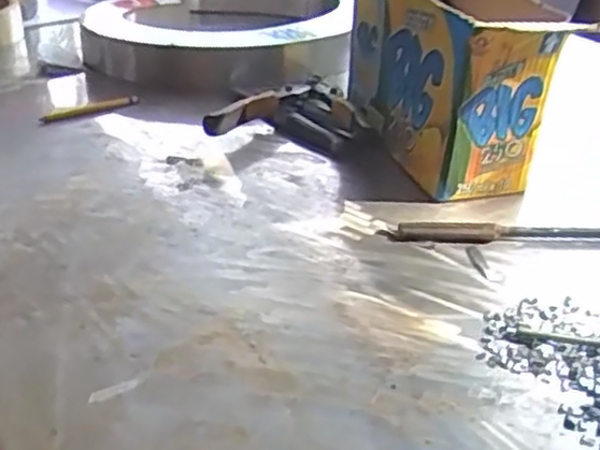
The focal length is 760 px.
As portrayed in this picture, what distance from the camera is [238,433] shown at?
1.512ft

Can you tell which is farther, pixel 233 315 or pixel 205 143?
pixel 205 143

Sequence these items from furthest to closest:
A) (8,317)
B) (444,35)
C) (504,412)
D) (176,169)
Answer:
(176,169)
(444,35)
(8,317)
(504,412)

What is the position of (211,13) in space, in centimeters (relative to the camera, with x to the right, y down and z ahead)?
(-14.5, -34.6, 124.4)

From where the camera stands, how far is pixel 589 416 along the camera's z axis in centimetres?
48.9

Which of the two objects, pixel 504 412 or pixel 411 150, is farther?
pixel 411 150

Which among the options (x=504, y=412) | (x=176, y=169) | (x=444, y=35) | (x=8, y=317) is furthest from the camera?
(x=176, y=169)

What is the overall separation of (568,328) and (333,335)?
17.5 centimetres

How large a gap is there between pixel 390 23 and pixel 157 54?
1.032ft

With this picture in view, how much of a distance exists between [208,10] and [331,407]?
2.972 feet

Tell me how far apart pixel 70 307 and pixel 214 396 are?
149 millimetres

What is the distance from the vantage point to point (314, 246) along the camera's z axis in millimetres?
654

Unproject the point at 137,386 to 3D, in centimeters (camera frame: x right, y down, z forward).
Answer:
(-10.7, 10.6, 49.6)

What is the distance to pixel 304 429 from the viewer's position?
47.1 cm

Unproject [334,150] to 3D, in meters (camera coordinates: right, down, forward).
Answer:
(0.037, -0.079, 0.807)

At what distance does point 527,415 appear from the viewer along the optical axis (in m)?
0.489

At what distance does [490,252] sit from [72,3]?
3.131 ft

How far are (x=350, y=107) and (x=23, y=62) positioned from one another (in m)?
0.523

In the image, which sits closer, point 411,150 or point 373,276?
point 373,276

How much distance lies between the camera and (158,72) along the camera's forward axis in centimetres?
95.1

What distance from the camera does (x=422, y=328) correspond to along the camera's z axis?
56.2 cm

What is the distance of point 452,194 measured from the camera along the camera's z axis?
71.9 cm

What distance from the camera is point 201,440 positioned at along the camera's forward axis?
456 mm
